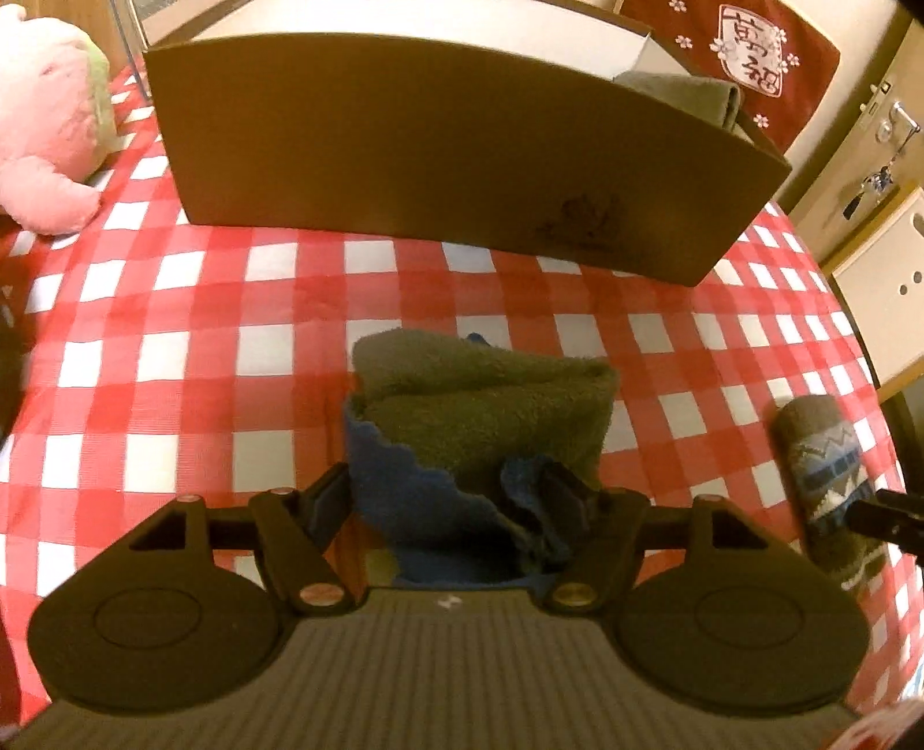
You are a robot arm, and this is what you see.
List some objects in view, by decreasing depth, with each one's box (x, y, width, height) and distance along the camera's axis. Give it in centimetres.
1. folded olive cloth: [613, 71, 129, 60], 20.4 cm
2. brown cardboard box: [147, 0, 642, 286], 18.0 cm

